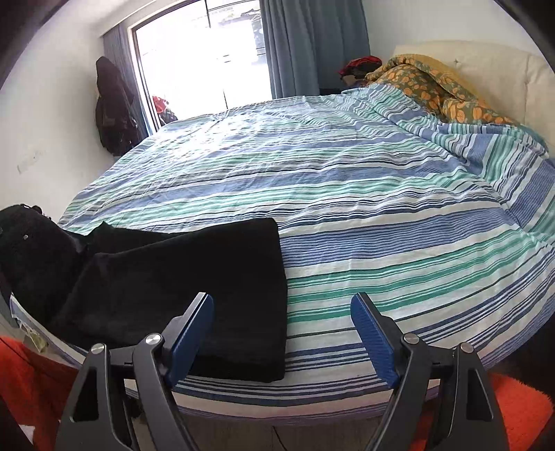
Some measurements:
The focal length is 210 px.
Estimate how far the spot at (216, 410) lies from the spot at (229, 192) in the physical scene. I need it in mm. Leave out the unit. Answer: 351
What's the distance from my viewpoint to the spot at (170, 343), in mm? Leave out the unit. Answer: 68
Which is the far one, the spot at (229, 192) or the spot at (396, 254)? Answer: spot at (229, 192)
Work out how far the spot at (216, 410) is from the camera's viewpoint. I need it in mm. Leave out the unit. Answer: 130
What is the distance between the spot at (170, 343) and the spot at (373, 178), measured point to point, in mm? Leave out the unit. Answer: 401
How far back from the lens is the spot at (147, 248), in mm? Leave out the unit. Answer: 234
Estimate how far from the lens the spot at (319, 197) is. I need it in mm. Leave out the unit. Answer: 331
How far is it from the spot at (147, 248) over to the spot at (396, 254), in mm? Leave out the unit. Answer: 298
